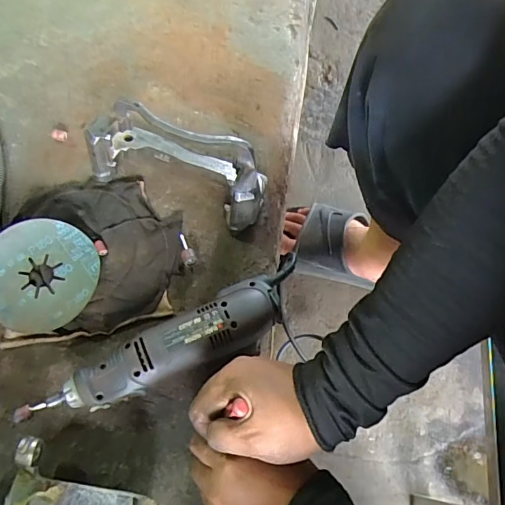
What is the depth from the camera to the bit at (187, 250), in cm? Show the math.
Edges: (180, 232), (191, 266)
Real span across the line of sight: about 3.6 cm
Span in the image = sqrt((191 - 180)^2 + (266 - 232)^2) = 36 px
Focal length: about 460 px
Depth = focal length * real span / span in the image = 460 * 3.6 / 36 = 46.0 cm
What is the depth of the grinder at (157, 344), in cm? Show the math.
Edges: (13, 419), (293, 269)
Real span across the line of sight: about 28.6 cm
Span in the image = sqrt((293 - 13)^2 + (419 - 269)^2) = 318 px
Depth = focal length * real span / span in the image = 460 * 28.6 / 318 = 41.4 cm
